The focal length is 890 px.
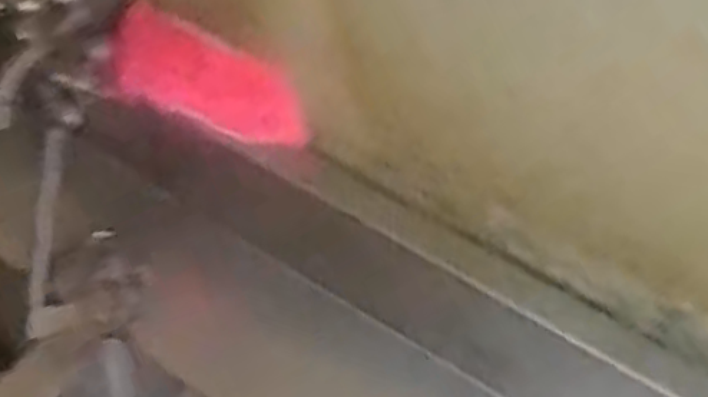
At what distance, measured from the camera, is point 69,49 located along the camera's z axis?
60.2 cm

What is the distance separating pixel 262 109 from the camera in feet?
1.987

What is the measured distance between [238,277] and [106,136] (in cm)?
16.1

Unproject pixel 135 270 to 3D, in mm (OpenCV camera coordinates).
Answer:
(-169, 55, 667)

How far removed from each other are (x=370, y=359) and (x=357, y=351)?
12mm

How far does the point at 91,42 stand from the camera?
0.605 m

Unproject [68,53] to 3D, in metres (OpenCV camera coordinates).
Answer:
(-0.199, -0.101, 0.602)

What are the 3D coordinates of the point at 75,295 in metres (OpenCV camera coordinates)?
(-0.207, 0.073, 0.636)

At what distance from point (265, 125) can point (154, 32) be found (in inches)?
3.87

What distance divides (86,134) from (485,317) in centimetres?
33.1

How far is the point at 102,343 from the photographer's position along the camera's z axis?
2.134 ft

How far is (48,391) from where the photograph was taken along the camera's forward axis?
61.8cm

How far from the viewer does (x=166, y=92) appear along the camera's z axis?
58.8 centimetres

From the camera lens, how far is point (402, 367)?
28.02 inches

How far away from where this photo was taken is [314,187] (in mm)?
635

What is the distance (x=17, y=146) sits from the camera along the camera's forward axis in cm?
91.6
